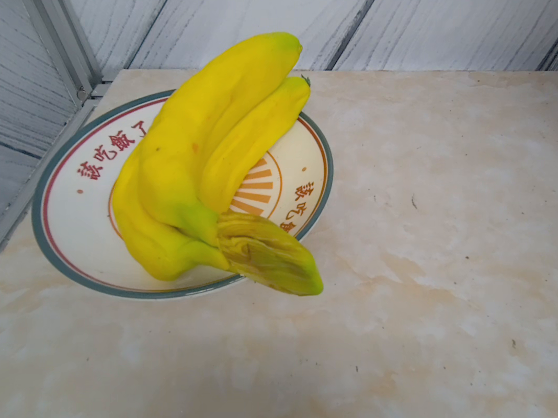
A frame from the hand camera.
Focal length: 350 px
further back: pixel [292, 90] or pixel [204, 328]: pixel [292, 90]
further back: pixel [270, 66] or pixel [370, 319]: pixel [270, 66]
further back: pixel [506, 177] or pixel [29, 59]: pixel [29, 59]
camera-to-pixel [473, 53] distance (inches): 15.0
